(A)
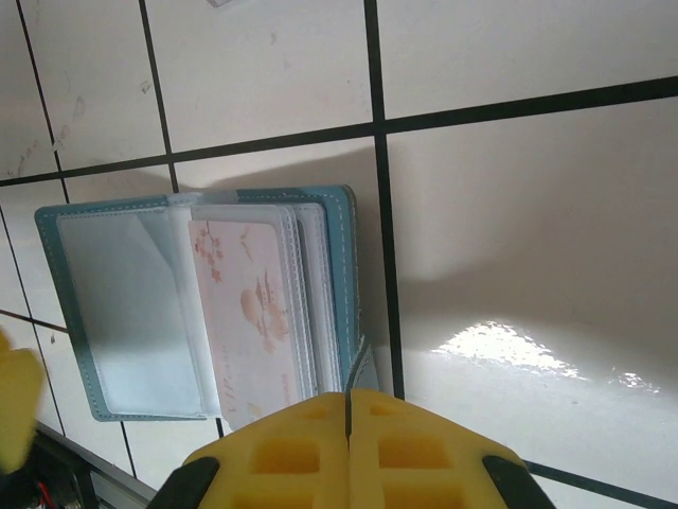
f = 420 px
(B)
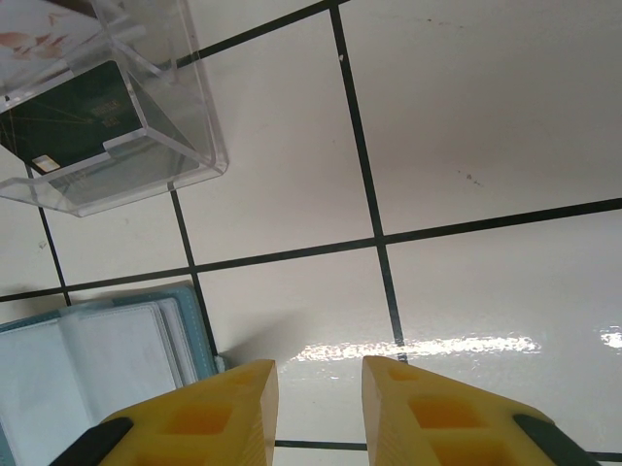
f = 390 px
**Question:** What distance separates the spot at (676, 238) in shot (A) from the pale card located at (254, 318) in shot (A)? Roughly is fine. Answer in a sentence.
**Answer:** The spot at (676, 238) in shot (A) and the pale card located at (254, 318) in shot (A) are 116 millimeters apart.

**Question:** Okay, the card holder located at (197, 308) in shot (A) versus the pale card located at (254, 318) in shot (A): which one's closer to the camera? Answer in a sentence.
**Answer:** The nearer to the camera, of the card holder located at (197, 308) in shot (A) and the pale card located at (254, 318) in shot (A), is the pale card.

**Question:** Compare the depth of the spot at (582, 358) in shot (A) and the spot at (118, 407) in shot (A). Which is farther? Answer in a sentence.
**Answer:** Of the spot at (582, 358) in shot (A) and the spot at (118, 407) in shot (A), the one sitting further away is the spot at (118, 407) in shot (A).

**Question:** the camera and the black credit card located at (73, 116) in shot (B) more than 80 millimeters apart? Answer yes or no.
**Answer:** yes

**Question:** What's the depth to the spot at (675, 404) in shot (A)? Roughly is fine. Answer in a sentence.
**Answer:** The camera sees the spot at (675, 404) in shot (A) at a depth of 97 millimeters.

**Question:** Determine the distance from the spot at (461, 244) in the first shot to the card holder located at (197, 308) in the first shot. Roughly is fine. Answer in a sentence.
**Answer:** The 3D distance between the spot at (461, 244) in the first shot and the card holder located at (197, 308) in the first shot comes to 108 millimeters.

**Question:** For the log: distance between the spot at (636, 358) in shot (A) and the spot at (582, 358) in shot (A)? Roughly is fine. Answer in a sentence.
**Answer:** The distance separating the spot at (636, 358) in shot (A) and the spot at (582, 358) in shot (A) is roughly 11 millimeters.

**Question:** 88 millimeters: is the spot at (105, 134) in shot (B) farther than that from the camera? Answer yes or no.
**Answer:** yes

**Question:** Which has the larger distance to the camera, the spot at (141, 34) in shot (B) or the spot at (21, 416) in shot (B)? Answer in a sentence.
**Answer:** Of the spot at (141, 34) in shot (B) and the spot at (21, 416) in shot (B), the one sitting further away is the spot at (21, 416) in shot (B).

